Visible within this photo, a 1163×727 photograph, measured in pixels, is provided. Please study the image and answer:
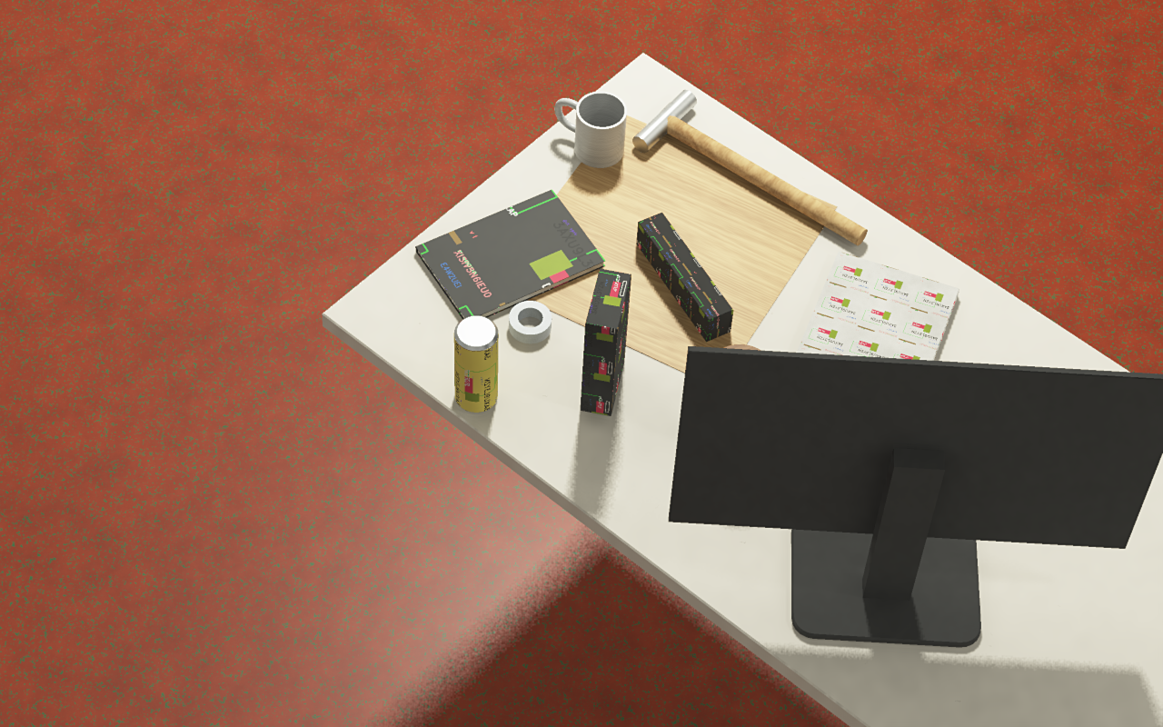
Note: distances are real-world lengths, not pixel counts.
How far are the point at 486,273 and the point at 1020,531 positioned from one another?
77.3cm

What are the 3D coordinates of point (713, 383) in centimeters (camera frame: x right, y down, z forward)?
(13.9, 2.2, 260.5)

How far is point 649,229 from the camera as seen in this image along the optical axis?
10.354ft

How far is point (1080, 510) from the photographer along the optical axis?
2.761 m

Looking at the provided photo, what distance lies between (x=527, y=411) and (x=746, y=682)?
0.782 meters

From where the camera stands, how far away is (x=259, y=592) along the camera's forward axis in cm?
368.9

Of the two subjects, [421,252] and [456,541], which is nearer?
[421,252]

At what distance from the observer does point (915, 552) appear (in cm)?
279.7

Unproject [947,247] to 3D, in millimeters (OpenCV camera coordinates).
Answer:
(613, -194, 4138)

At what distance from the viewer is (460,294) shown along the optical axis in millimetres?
3125

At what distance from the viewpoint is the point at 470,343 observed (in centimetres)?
292.8

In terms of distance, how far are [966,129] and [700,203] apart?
118.9 cm

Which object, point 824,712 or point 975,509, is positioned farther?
point 824,712

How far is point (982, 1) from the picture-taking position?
449.0 centimetres

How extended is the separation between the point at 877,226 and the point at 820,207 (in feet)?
0.268

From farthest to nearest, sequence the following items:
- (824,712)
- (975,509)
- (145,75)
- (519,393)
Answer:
1. (145,75)
2. (824,712)
3. (519,393)
4. (975,509)

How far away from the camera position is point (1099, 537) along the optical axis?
2.803 m
